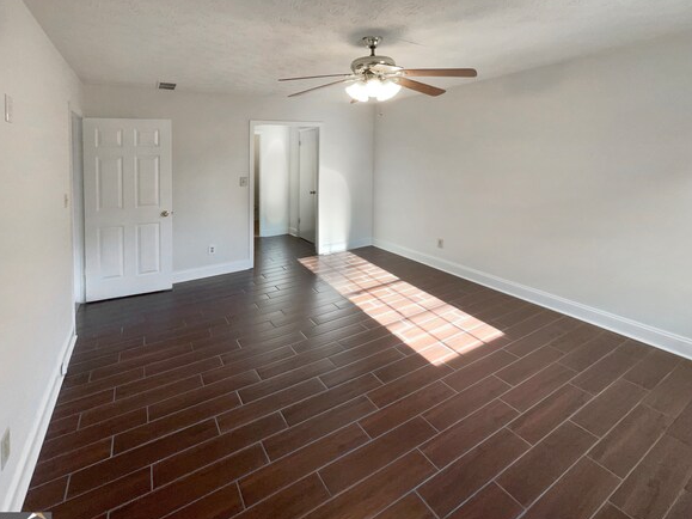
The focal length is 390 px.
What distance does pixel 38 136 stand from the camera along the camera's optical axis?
2.29 metres

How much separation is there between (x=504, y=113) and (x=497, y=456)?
3547 mm

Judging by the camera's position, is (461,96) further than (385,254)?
No

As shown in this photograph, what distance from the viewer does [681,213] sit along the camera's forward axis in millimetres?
2949

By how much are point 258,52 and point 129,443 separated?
2920 millimetres

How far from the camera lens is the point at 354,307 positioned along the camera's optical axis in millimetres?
4038

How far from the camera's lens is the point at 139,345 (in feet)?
10.5

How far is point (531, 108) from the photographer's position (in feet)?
12.9

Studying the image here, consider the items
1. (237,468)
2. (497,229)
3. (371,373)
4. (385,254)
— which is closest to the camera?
(237,468)

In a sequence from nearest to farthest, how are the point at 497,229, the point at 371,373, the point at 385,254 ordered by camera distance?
the point at 371,373 → the point at 497,229 → the point at 385,254

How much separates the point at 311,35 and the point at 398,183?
342 cm

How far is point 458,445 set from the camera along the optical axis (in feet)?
6.87

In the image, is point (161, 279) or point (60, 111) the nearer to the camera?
point (60, 111)

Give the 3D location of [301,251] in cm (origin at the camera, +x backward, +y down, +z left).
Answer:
(-642, -13, 74)

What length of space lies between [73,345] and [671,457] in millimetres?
4083

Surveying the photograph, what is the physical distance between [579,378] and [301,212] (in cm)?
547

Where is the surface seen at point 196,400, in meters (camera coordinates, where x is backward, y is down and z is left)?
(-2.48, 0.89, 0.95)

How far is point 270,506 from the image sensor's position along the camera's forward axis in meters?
1.72

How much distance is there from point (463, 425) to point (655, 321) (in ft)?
7.17

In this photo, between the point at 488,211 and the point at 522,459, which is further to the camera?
the point at 488,211

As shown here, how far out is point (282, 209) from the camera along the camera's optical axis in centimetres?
778

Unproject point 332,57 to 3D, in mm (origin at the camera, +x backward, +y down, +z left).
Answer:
(-3288, -1729, 113)

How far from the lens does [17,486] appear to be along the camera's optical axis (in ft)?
5.61
